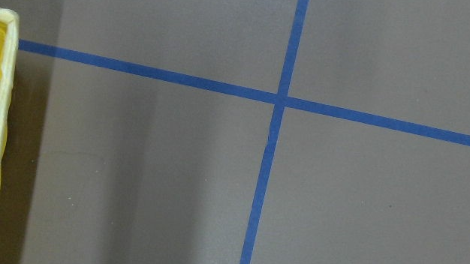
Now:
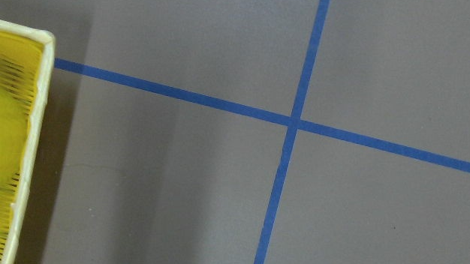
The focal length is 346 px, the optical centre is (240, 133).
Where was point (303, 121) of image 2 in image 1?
[291, 97]
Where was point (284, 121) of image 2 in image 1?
[271, 98]
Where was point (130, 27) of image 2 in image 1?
[103, 4]
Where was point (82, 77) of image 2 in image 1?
[56, 60]
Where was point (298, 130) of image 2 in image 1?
[285, 108]
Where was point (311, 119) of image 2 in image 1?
[298, 95]
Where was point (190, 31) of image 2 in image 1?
[167, 6]
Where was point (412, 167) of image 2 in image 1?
[407, 143]
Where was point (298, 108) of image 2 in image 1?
[285, 84]
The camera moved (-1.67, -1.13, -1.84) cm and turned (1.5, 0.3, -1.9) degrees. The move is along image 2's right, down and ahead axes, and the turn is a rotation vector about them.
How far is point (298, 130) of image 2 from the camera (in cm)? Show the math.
Same point in image 1: (285, 108)
Lens distortion: small
Corrected for the turn = (285, 108) rotated by (-1.5, -0.3, 1.9) degrees = (284, 119)
Parallax in x = 284 - 298 = -14 px
Pixels from centre = 284 - 240 = 44 px
Depth = (focal length * move right - pixels from centre * move ahead) / parallax = (346 * (-1.67) - 44 * (-1.84)) / (-14) = (-577.82 - (-80.96)) / (-14) = -496.86 / (-14) = 35.5 cm
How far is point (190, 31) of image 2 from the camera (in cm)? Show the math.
Same point in image 1: (167, 6)
Lens distortion: small
Corrected for the turn = (167, 6) rotated by (-1.5, -0.3, 1.9) degrees = (170, 14)
Parallax in x = 170 - 190 = -20 px
Pixels from centre = 170 - 240 = -70 px
Depth = (focal length * move right - pixels from centre * move ahead) / parallax = (346 * (-1.67) - (-70) * (-1.84)) / (-20) = (-577.82 - 128.8) / (-20) = -706.62 / (-20) = 35.3 cm
